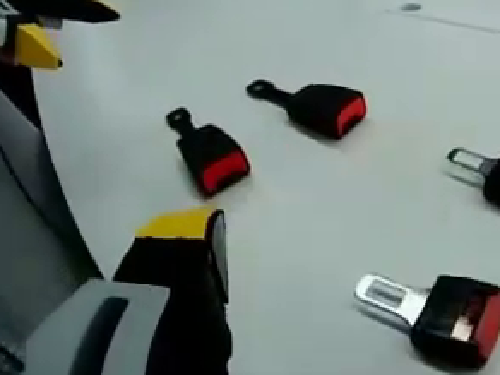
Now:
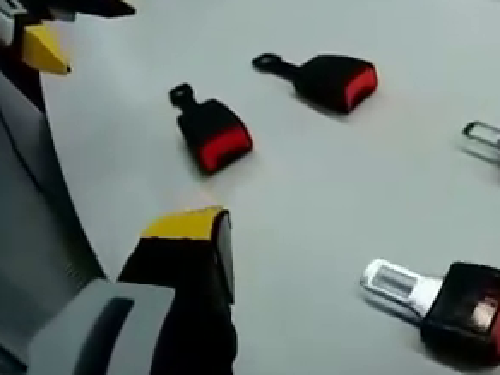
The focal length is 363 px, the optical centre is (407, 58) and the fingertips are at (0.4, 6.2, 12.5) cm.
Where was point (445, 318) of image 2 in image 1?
[432, 325]
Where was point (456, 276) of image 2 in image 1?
[442, 288]
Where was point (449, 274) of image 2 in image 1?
[435, 286]
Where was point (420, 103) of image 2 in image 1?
[407, 130]
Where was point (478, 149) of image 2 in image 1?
[461, 174]
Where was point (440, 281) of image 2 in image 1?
[427, 293]
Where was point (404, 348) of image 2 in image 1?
[395, 354]
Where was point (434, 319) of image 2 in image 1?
[422, 326]
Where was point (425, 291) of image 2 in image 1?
[414, 302]
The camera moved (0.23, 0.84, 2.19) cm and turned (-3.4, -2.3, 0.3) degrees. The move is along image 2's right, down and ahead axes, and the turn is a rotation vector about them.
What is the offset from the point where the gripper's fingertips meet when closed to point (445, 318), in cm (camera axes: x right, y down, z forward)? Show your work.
Match in image 1: (432, 325)
Lens distortion: too large to triangulate
Estimated depth: about 14.3 cm
Right of the camera: about 1.9 cm
Down from the camera: about 12.7 cm
From the fingertips = (right, down, depth) - fingertips = (1.9, 12.7, 14.3) - (0.4, 6.2, 12.5) = (1.5, 6.5, 1.8) cm
Between the fingers? no
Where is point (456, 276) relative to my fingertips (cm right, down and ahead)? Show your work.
Match in image 1: (442, 288)
Lens distortion: too large to triangulate
Estimated depth: about 16.4 cm
Right of the camera: about 2.6 cm
Down from the camera: about 11.4 cm
From the fingertips = (right, down, depth) - fingertips = (2.6, 11.4, 16.4) - (0.4, 6.2, 12.5) = (2.2, 5.2, 3.9) cm
Between the fingers? no
